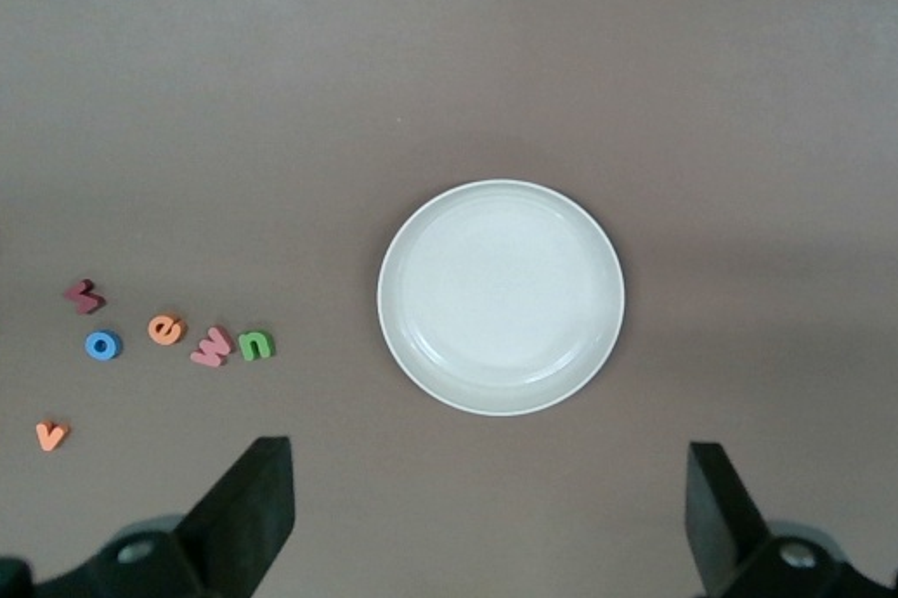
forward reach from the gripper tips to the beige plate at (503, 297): 39 centimetres
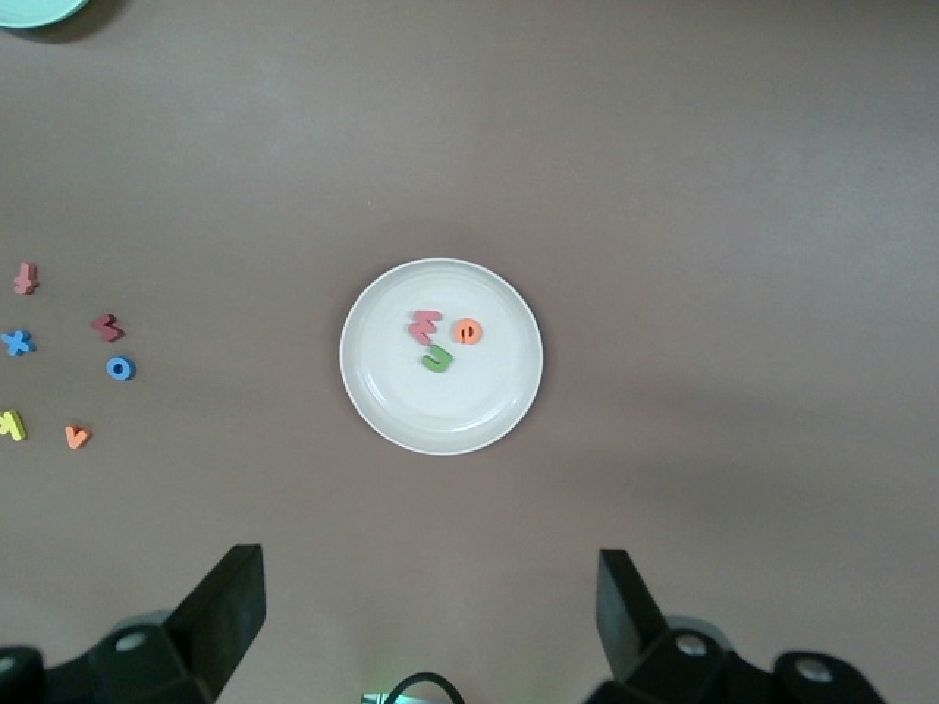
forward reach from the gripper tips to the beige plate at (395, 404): 42 centimetres
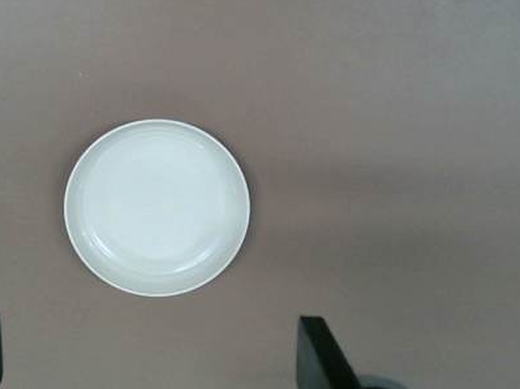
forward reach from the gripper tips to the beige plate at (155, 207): 39 centimetres
